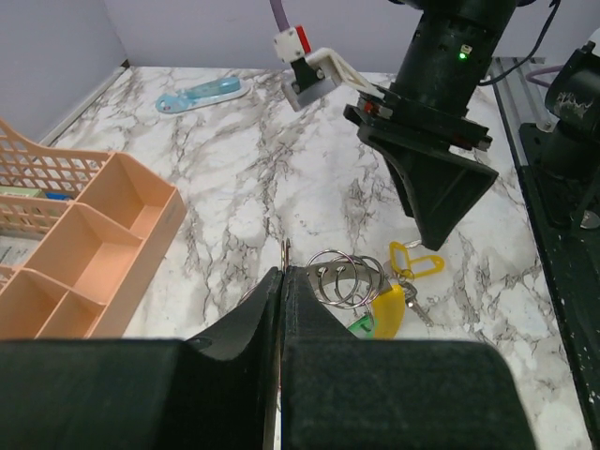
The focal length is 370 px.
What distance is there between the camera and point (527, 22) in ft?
2.024

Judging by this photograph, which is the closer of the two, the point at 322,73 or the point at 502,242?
the point at 322,73

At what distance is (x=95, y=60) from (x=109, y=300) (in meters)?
0.586

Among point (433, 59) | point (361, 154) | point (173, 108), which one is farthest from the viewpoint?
point (173, 108)

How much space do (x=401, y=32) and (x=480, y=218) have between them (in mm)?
405

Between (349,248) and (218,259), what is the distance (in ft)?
0.488

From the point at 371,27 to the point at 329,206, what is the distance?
1.299 ft

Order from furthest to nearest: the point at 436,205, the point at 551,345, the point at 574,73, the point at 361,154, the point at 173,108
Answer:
the point at 173,108, the point at 361,154, the point at 574,73, the point at 551,345, the point at 436,205

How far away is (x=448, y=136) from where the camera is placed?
0.801 ft

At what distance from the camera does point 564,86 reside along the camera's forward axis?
0.388 meters

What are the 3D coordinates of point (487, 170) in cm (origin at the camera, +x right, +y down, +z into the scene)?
(12.7, -4.1, 25.1)

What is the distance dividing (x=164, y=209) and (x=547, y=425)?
416 mm

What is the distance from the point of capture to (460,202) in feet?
0.907

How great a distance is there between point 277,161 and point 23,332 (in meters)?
0.348

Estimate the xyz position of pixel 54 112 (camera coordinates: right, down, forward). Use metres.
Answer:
(-0.435, -0.206, 0.636)

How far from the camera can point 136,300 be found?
0.382 meters

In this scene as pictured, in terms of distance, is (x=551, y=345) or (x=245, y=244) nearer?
(x=551, y=345)

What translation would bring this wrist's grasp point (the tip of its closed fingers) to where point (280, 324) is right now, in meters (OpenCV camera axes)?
(0.002, 0.005, -0.059)

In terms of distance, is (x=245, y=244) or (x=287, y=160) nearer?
(x=245, y=244)

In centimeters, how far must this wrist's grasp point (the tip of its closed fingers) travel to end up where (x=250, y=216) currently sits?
31.8

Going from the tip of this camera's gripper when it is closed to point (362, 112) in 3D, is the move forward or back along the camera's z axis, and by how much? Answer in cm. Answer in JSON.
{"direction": "forward", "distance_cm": 10.3}

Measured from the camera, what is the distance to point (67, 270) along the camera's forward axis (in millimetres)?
365

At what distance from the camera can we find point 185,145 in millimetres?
566

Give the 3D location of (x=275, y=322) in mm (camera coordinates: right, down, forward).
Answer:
(-7, 23, 91)

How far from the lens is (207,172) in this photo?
52.0 cm

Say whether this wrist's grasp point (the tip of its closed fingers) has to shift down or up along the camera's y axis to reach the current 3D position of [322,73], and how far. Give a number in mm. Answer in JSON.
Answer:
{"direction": "up", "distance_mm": 127}

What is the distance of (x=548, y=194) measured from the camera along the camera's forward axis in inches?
17.40
